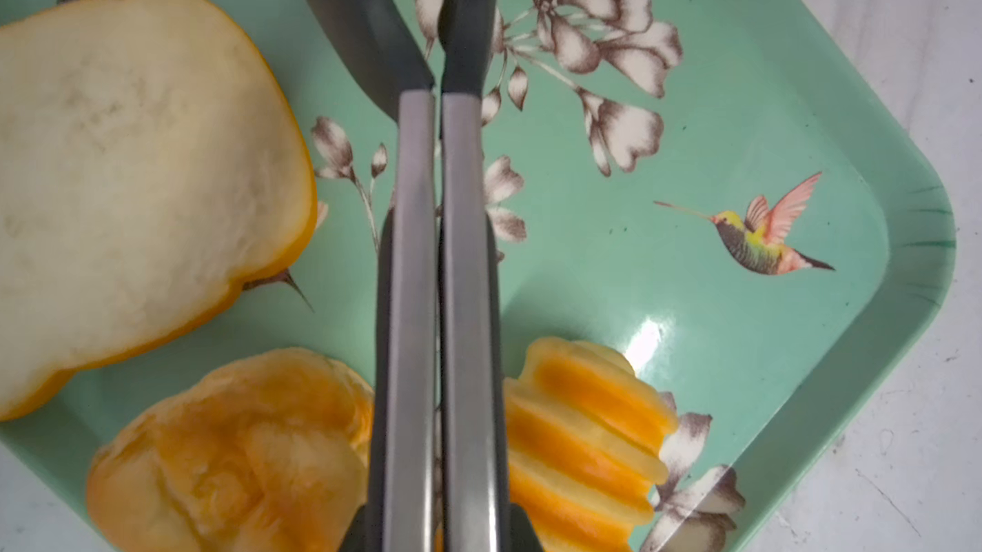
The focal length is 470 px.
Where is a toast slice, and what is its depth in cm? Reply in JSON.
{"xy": [57, 182], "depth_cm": 15.0}
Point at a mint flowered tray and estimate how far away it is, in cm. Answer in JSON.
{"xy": [672, 87], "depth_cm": 19.0}
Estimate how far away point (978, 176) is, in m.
0.21
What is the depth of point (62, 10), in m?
0.15
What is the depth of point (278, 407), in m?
0.14
